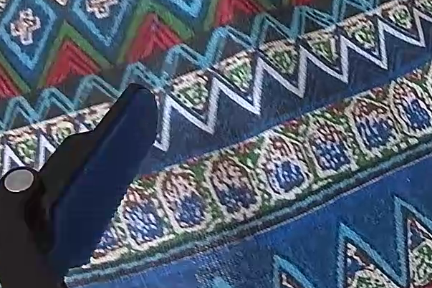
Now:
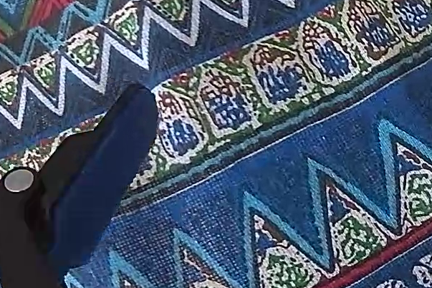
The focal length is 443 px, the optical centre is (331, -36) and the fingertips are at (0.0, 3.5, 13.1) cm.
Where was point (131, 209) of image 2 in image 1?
[237, 239]
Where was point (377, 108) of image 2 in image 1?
out of view
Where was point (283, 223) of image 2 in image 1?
[371, 250]
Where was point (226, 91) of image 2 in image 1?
[330, 138]
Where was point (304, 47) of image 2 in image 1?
[394, 103]
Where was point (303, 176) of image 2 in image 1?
[390, 211]
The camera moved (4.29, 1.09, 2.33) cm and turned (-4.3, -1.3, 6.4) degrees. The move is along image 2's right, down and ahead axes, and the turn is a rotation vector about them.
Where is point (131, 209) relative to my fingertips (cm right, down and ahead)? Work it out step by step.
In image 1: (237, 239)
Lens distortion: too large to triangulate
Depth ≈ 11.2 cm
Right of the camera ≈ -6.2 cm
Down from the camera ≈ 7.6 cm
From the fingertips = (right, down, depth) - fingertips = (-6.2, 7.6, 11.2) - (0.0, 3.5, 13.1) = (-6.2, 4.1, -1.9) cm
Between the fingers? no
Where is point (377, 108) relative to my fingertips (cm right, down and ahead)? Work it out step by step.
In image 1: out of view, so can't triangulate
Depth ≈ 13.7 cm
Right of the camera ≈ 1.5 cm
Down from the camera ≈ 4.6 cm
From the fingertips = (right, down, depth) - fingertips = (1.5, 4.6, 13.7) - (0.0, 3.5, 13.1) = (1.5, 1.1, 0.6) cm
Between the fingers? maybe
